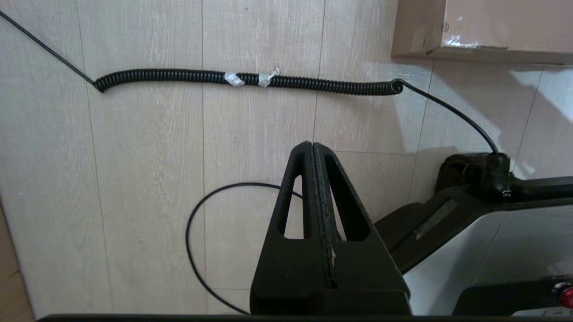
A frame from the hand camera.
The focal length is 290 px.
1. Tell me: the surface at 230,292 or the shoebox at 484,27, which is nearer the camera? Tell me briefly.
Closer: the shoebox at 484,27
2. What's the distance to the surface at 48,294 from the camera position? I need it in cm. Tell me briefly.
Depth: 65.3 cm.
3. From this vantage point, how far off is the surface at 20,121? I need it in cm. Tell me briefly.
53.5 cm from the camera.
4. What distance is the surface at 10,278 from the camera at? I need it in cm. Answer in a sentence.
I'd say 60.3 cm.
5. What depth would a depth sensor at the camera report for the surface at 16,210? I need it in cm. Tell me briefly.
Roughly 59.0 cm from the viewpoint.
6. Looking at this photo, what's the depth of the surface at 390,35? I need it in cm. Answer in a sentence.
The camera is 48.4 cm from the surface at 390,35.
7. dist the shoebox at 484,27 to the surface at 501,203? I need it in cm. Answer in a sentence.
I get 22.2 cm.
